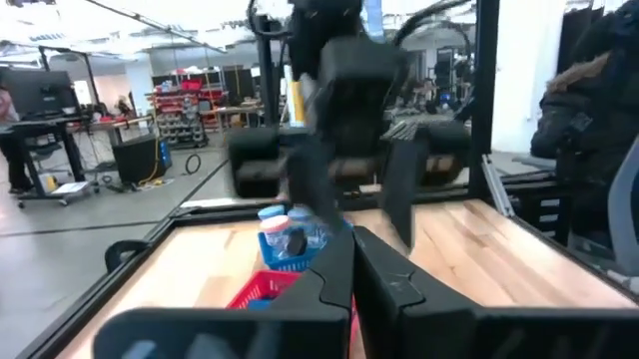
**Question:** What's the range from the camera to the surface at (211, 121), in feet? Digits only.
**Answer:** 16.6

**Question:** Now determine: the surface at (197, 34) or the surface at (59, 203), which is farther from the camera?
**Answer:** surface at (197, 34)

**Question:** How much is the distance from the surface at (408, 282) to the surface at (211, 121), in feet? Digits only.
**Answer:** 17.7

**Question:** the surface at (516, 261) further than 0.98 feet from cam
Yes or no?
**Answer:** Yes.

